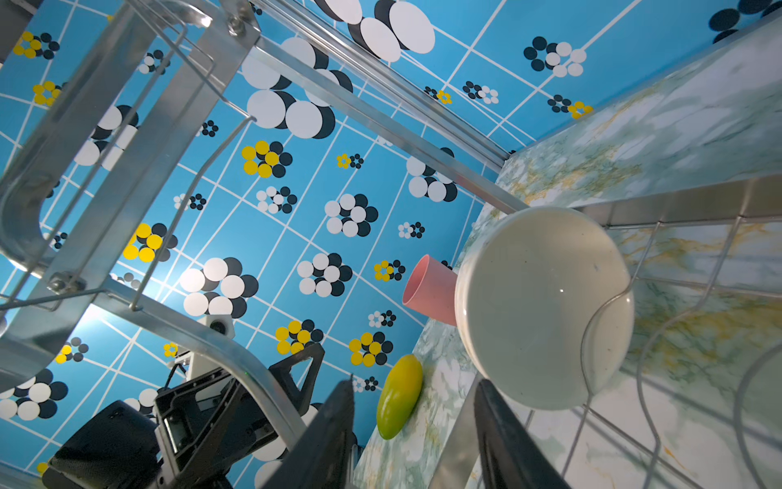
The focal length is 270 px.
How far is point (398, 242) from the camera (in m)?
0.661
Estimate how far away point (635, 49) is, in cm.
33.0
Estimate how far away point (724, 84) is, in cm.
23.0
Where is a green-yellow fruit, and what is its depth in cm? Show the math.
Pixel: (399, 396)
Edges: (382, 391), (416, 403)
Span in the image = sqrt((416 - 382)**2 + (403 - 391)**2) = 36 px
Physical span ~ 5.7 cm
Depth = focal length * physical span / span in the image = 270 * 5.7 / 36 = 42.8 cm
